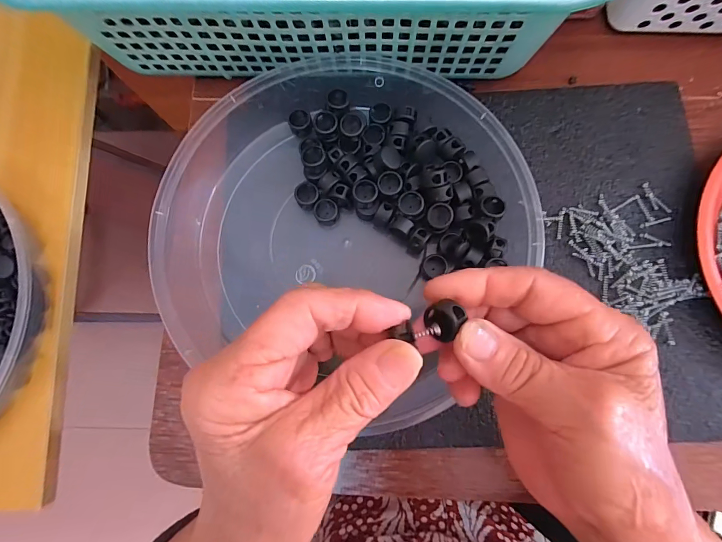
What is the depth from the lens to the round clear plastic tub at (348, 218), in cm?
24.0
